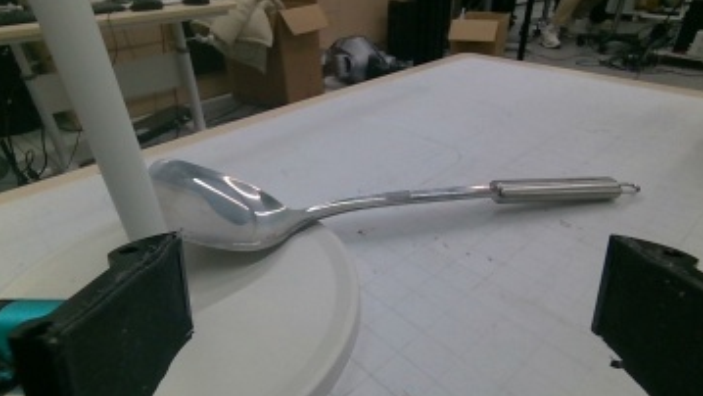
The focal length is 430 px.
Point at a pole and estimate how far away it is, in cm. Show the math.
Position in the image: (96, 100)
Endpoints: (78, 118), (122, 100)
Span in pixels = sqrt((122 - 78)^2 + (118 - 100)^2) = 48 px
True span ≈ 1.8 cm
Depth = focal length * true span / span in pixels = 430 * 1.8 / 48 = 16.1 cm
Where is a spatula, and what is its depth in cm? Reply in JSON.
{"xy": [230, 210], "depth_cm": 24.3}
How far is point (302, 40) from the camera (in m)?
2.281
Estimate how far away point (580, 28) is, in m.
3.859
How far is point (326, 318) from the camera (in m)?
0.225
